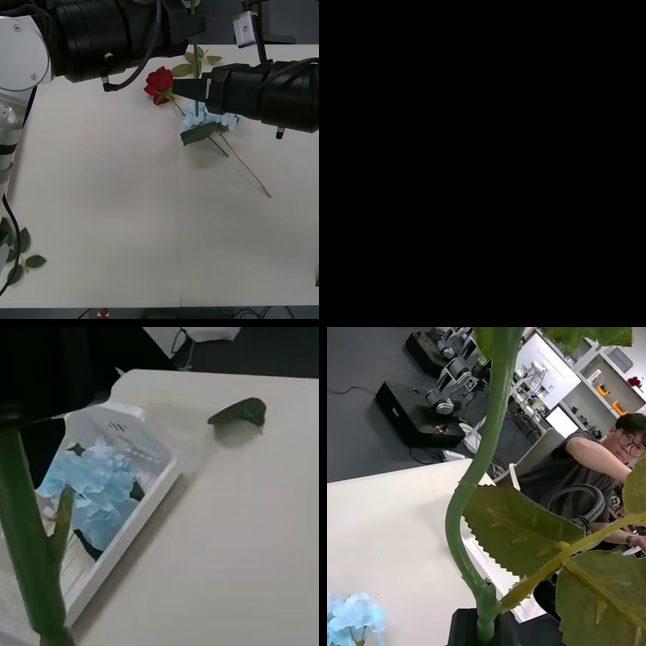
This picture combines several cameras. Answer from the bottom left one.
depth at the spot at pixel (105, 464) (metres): 0.650
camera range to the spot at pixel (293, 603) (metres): 0.408
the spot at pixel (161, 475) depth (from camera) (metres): 0.608
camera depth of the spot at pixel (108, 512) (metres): 0.596
